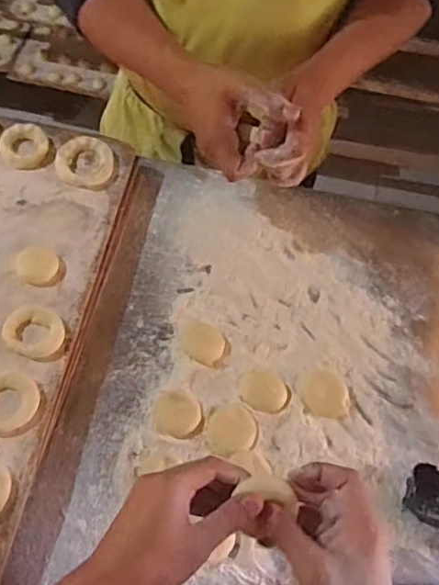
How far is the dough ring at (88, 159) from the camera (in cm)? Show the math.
Endpoints: (53, 162), (116, 162)
Actual size: about 7.8 cm
Size in the image = 116 - 53 = 63 px
Focal length: about 570 px
Depth = focal length * actual size / size in the image = 570 * 7.8 / 63 = 70.6 cm
